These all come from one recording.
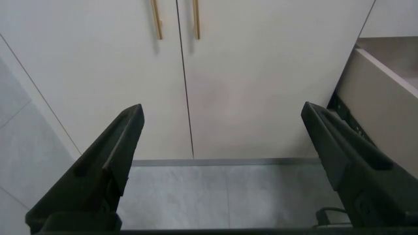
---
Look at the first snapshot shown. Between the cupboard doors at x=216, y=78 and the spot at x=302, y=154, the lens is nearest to the cupboard doors at x=216, y=78.
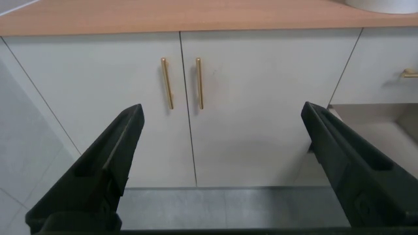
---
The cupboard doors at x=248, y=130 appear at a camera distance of 0.65 m.
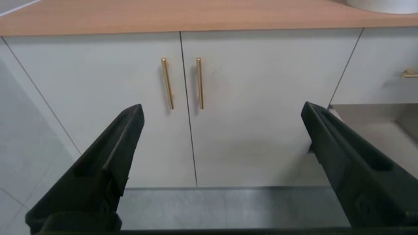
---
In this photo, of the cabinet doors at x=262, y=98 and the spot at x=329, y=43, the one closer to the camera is the spot at x=329, y=43.
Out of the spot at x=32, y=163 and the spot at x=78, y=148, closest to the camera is the spot at x=32, y=163.
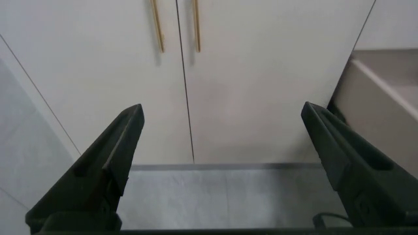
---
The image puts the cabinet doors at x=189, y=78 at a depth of 0.53 m.
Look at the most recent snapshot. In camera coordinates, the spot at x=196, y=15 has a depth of 0.40 m.
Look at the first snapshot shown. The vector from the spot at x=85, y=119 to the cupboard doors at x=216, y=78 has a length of 0.40 m.
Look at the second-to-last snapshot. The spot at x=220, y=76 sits 0.52 m from the camera.
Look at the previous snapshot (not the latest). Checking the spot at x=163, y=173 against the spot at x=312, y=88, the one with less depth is the spot at x=312, y=88.
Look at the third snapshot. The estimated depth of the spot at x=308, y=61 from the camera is 0.49 m.
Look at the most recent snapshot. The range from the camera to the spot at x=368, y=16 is 0.43 m.
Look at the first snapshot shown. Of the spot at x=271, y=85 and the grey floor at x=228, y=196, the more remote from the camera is the grey floor at x=228, y=196.
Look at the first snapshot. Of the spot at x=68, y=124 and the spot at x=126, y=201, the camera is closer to the spot at x=68, y=124.
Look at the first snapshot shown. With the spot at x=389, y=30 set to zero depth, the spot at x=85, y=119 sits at 0.17 m.
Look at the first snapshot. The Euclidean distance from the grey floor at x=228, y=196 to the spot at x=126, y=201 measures 0.37 m.
